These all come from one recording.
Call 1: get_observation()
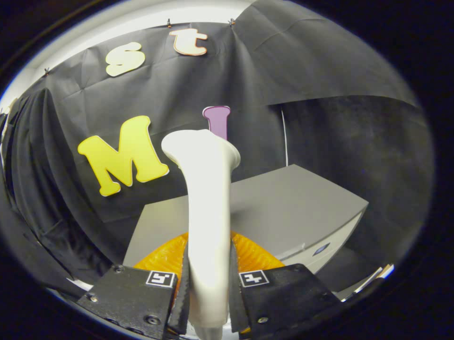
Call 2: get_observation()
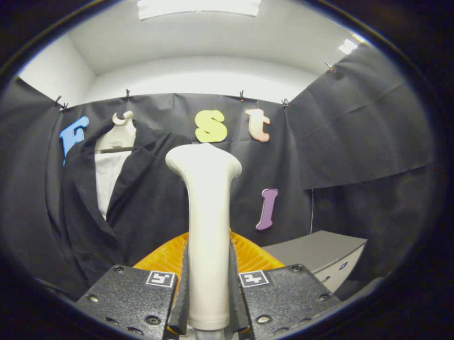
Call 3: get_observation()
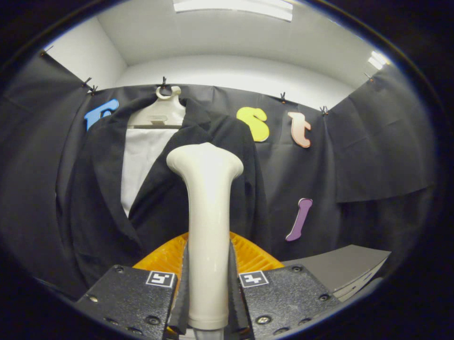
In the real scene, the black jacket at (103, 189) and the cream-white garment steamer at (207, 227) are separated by 19.0 centimeters, point to point.
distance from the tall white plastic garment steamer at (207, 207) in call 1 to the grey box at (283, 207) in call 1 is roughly 24.8 centimeters
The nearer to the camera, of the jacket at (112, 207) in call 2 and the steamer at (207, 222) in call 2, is the steamer.
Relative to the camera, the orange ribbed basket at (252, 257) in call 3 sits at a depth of 9.0 centimeters.
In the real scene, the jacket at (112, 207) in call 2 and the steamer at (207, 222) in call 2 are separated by 29.3 centimeters, point to point.
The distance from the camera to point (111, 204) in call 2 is 26.5 centimeters.
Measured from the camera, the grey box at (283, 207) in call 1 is 31.3 centimeters away.
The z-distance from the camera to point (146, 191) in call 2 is 30.7 centimeters.
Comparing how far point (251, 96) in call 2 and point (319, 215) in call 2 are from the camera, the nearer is point (319, 215) in call 2.
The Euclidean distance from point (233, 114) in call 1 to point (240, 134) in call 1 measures 12.0 centimeters.
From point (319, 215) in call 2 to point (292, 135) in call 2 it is 67.4 centimeters.
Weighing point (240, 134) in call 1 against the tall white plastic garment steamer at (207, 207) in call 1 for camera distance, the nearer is the tall white plastic garment steamer at (207, 207) in call 1.
